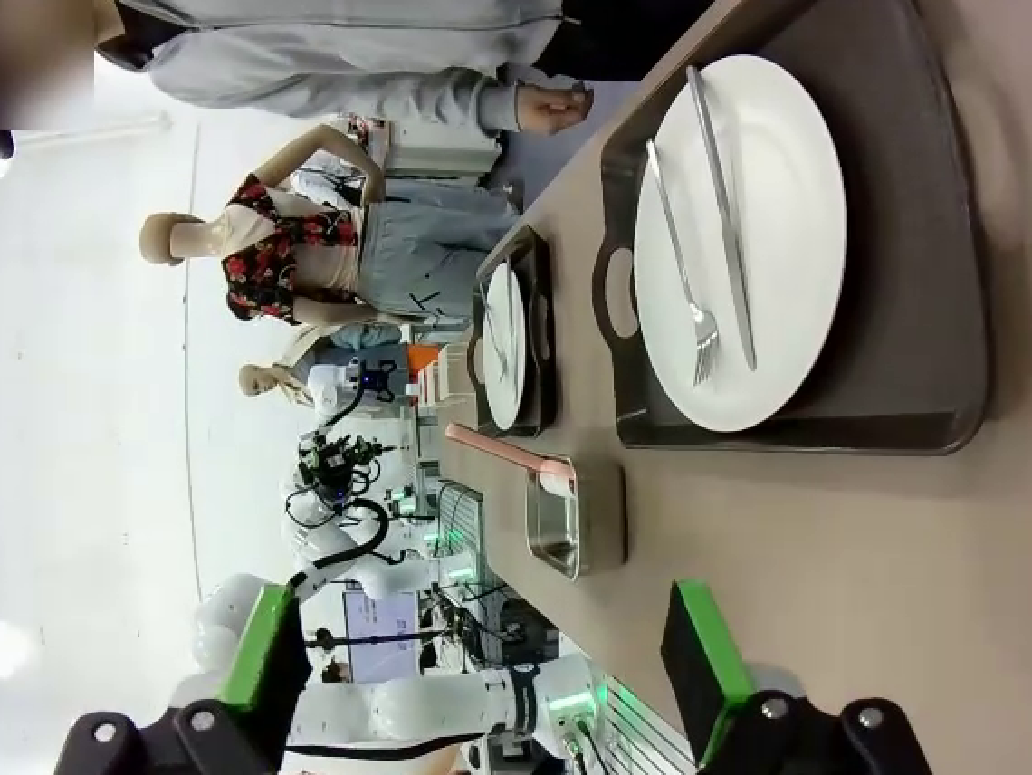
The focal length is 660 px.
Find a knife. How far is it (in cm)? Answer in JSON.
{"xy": [735, 263], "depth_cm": 43.9}
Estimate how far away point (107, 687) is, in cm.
421.9
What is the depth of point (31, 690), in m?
3.94
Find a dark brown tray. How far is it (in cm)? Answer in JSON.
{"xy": [525, 254], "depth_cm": 91.0}
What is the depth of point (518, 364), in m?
0.93
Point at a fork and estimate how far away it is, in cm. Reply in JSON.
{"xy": [703, 321], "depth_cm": 48.1}
